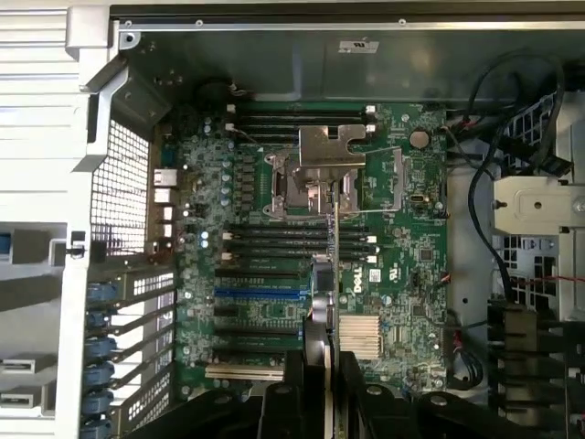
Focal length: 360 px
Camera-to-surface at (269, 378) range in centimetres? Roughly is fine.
36 centimeters.

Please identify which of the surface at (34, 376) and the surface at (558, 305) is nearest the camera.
The surface at (558, 305).

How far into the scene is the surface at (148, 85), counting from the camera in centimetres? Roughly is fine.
30 centimeters.

